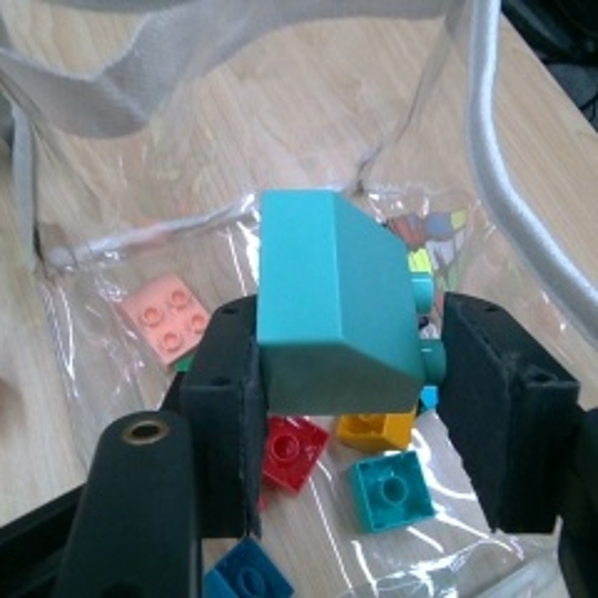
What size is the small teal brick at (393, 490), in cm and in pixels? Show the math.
Real size ≈ 3.3 cm
Edge pixels: (356, 499), (424, 484)
Size in pixels = √((424 − 356)² + (499 − 484)²) = 70 px
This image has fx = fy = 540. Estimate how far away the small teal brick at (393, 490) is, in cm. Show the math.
Distance from the camera = focal length × real size / size in pixels = 540 × 3.3 / 70 = 25.5 cm
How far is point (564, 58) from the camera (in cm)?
149.2
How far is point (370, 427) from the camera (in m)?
0.26
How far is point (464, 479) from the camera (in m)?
0.28
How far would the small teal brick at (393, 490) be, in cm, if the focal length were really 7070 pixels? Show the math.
Distance from the camera = focal length × real size / size in pixels = 7070 × 3.3 / 70 = 333.3 cm
